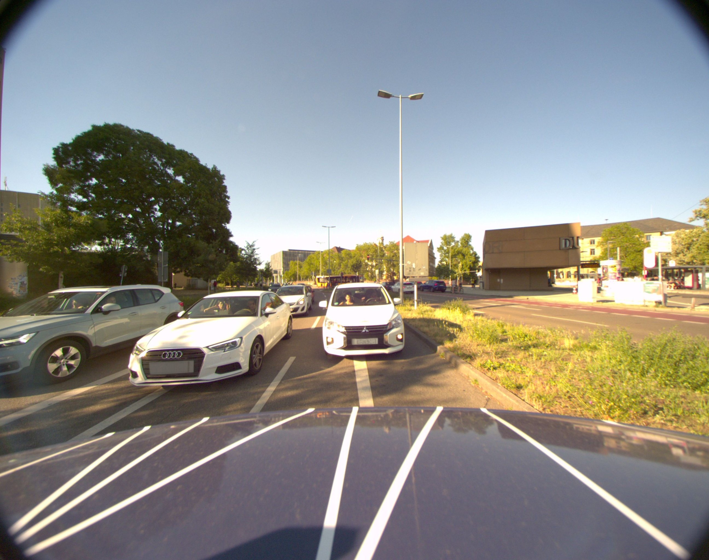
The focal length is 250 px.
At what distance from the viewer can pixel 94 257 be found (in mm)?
11020

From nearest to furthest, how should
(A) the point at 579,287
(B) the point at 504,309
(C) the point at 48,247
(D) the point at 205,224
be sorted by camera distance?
1. (C) the point at 48,247
2. (B) the point at 504,309
3. (A) the point at 579,287
4. (D) the point at 205,224

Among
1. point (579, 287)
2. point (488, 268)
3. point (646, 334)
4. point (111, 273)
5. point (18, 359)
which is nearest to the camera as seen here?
point (18, 359)

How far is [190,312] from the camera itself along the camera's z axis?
4.91 metres

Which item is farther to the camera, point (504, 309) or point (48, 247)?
point (504, 309)

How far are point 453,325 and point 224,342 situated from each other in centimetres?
698

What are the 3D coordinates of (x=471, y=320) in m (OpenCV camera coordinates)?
(4.22, 1.37, 9.08)

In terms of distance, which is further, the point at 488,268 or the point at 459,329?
the point at 488,268

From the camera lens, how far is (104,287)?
98.1ft

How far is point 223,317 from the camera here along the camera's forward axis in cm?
567

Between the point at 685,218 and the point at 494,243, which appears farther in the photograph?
the point at 685,218

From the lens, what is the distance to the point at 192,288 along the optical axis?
140 ft

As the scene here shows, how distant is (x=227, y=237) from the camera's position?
1245 inches

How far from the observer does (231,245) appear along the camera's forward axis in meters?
33.5

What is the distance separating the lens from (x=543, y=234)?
92.3ft

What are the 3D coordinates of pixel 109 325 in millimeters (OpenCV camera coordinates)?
(-5042, 874, 5099)

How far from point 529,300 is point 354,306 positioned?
17.7m

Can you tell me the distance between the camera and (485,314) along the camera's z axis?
12.2 metres

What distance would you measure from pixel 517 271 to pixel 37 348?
3855 centimetres

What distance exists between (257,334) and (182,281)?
6992 cm

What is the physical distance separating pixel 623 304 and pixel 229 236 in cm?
3735

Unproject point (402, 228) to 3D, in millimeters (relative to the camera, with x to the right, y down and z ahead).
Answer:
(2656, -3062, 14118)

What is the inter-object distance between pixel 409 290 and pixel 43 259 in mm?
27059
